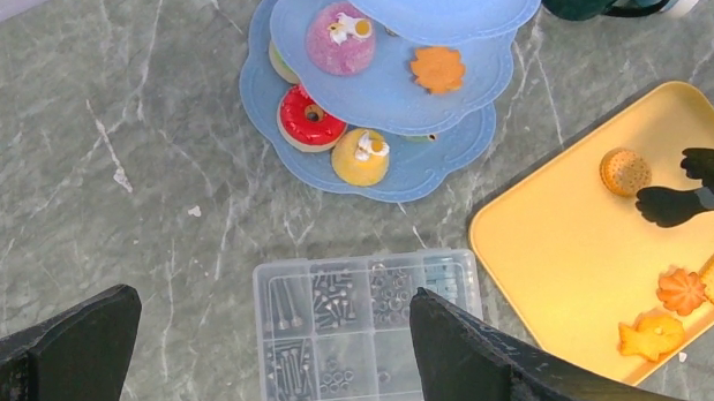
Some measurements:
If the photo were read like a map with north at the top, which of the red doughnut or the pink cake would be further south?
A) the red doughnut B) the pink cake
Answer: A
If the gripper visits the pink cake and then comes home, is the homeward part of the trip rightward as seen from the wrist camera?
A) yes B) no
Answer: B
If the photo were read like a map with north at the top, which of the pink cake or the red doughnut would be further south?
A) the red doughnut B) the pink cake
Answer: A
